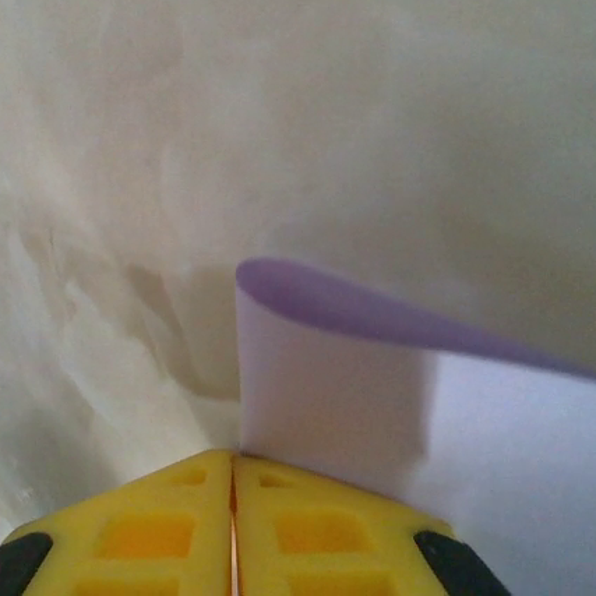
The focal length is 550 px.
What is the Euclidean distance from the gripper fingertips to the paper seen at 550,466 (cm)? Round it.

5 centimetres.

